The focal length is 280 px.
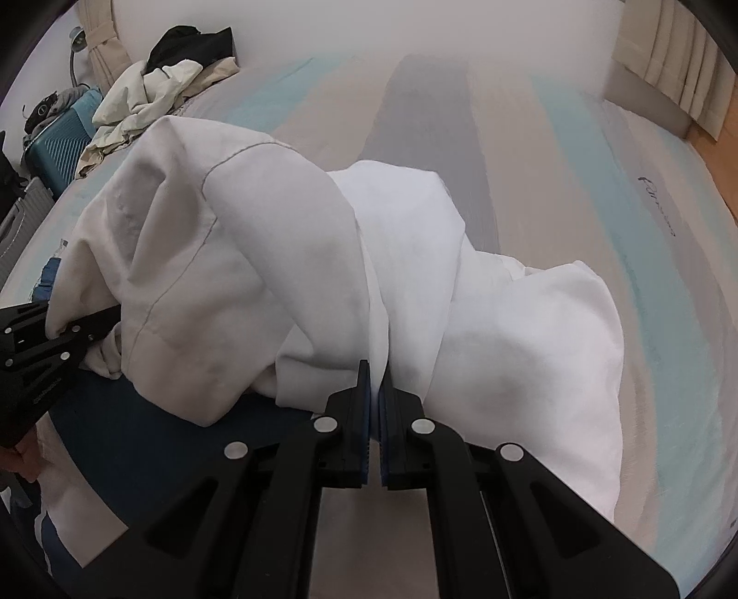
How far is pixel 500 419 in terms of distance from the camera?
0.098 metres

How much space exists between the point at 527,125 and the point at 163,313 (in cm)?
50.4

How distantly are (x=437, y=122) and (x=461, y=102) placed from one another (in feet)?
0.338

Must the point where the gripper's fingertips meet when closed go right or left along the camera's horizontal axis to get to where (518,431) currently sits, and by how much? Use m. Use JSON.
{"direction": "right", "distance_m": 0.052}

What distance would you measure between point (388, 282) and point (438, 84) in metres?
0.495

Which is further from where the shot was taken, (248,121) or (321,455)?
(248,121)

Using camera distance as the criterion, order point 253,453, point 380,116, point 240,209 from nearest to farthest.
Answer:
point 253,453 → point 240,209 → point 380,116

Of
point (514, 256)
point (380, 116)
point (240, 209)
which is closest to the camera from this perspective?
point (240, 209)

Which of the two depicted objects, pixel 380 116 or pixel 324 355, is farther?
pixel 380 116

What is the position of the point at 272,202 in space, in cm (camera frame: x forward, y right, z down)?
(11.0, -4.4, -4.2)

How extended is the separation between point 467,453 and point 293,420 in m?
0.102

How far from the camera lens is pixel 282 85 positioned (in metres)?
0.456

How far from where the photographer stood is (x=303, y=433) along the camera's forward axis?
0.073 metres

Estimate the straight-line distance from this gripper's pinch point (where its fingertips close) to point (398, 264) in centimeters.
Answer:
5.4

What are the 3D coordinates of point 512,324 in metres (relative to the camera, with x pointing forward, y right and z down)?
(0.103, 0.052, 0.009)

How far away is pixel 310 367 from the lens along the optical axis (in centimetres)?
13.2

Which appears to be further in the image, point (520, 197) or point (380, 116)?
point (380, 116)

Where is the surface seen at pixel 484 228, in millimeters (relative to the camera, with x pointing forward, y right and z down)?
(230, 92, -63)

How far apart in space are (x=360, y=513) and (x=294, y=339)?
0.093 meters

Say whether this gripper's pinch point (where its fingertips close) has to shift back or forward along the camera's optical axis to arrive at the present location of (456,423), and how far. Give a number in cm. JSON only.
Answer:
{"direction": "back", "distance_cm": 2.3}

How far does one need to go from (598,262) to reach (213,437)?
337 millimetres

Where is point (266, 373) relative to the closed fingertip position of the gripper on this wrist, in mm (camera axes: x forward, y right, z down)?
(15, -61, 2)

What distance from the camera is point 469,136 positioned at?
317mm

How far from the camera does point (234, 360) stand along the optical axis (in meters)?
0.140

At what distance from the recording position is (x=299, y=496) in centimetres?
5.0

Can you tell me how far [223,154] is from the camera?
0.342ft

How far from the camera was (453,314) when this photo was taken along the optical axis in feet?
0.390
